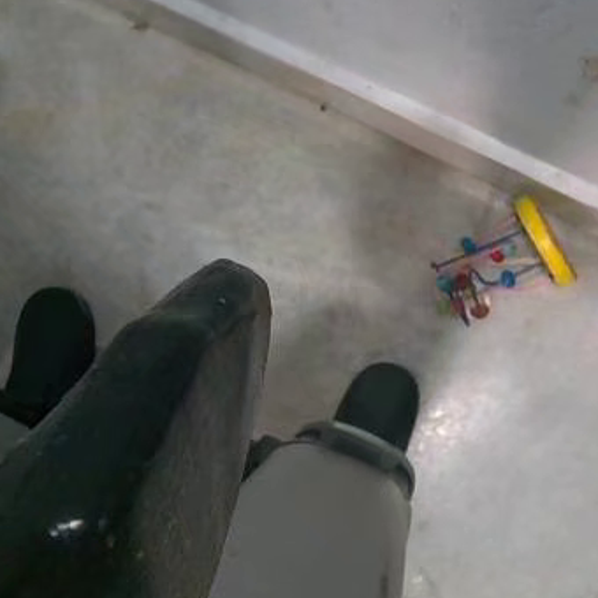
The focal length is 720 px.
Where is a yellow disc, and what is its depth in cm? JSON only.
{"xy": [535, 224], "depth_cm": 57.1}
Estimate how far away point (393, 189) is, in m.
0.661
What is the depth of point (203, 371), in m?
0.072
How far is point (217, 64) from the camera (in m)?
0.680
